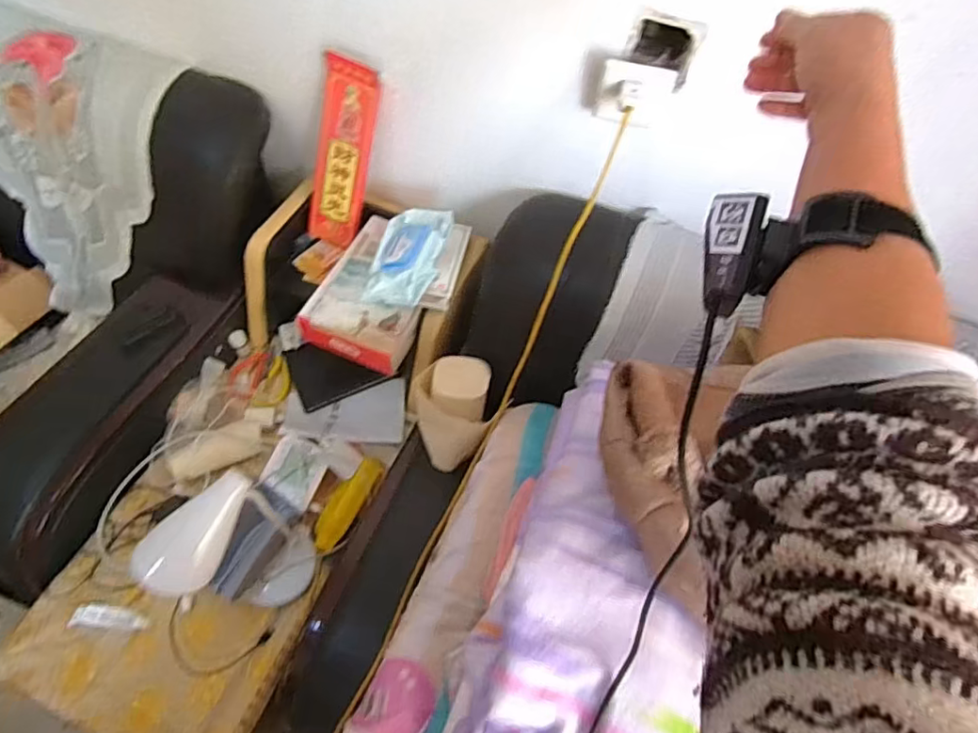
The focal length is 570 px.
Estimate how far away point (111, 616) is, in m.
0.84
